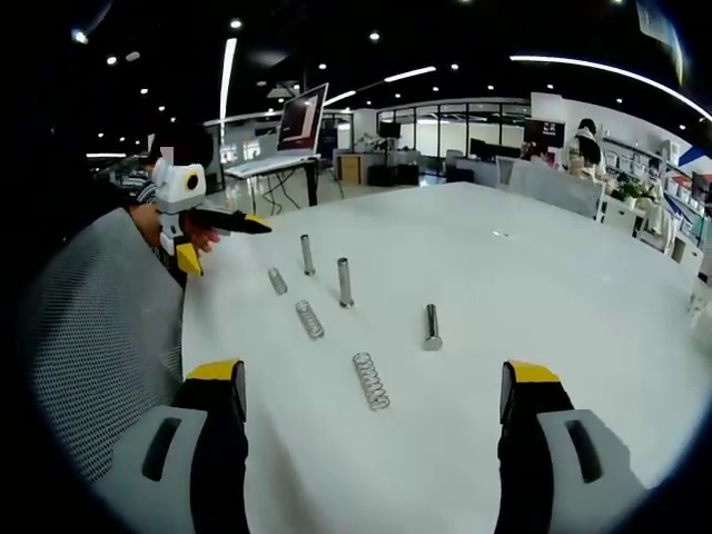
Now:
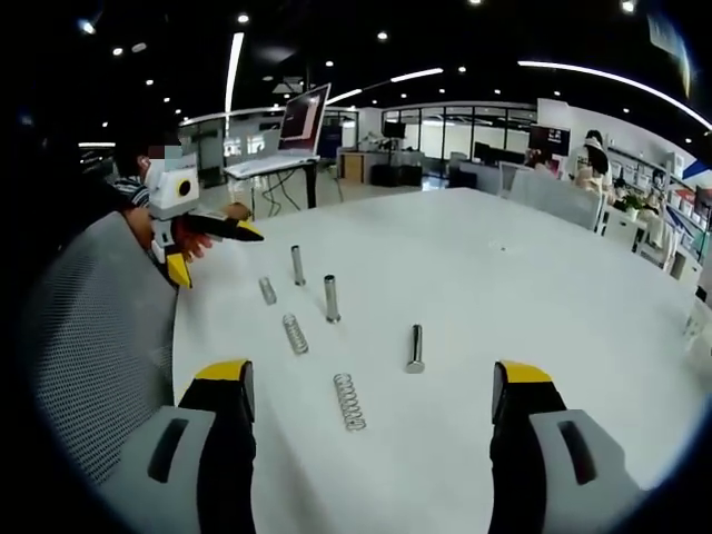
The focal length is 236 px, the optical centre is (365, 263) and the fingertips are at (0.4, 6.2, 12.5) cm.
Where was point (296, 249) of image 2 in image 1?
[305, 239]
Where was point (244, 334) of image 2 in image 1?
[254, 324]
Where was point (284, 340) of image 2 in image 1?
[298, 326]
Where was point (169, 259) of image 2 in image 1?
[179, 249]
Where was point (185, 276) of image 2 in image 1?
[196, 265]
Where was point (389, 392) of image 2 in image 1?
[410, 369]
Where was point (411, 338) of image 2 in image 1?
[426, 317]
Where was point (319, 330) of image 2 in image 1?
[334, 315]
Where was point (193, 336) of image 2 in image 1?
[202, 328]
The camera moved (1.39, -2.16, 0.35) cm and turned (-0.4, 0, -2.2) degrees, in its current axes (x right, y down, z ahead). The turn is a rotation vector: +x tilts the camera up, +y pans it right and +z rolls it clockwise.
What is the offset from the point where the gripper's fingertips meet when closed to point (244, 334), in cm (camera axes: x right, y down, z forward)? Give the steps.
Match in image 1: (254, 324)
Lens distortion: too large to triangulate
Depth ~ 24.5 cm
Right of the camera ~ -14.4 cm
Down from the camera ~ 8.4 cm
Offset = (right, down, depth) - fingertips = (-14.4, 8.4, 24.5) - (0.4, 6.2, 12.5) = (-14.8, 2.2, 12.0) cm
Would closing now pinch that exact spot? no
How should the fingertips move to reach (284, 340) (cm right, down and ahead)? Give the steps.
Match in image 1: (298, 326)
Lens distortion: too large to triangulate
Depth ~ 24.1 cm
Right of the camera ~ -9.0 cm
Down from the camera ~ 8.6 cm
Offset = (right, down, depth) - fingertips = (-9.0, 8.6, 24.1) - (0.4, 6.2, 12.5) = (-9.4, 2.4, 11.6) cm
Would closing now pinch that exact spot? no
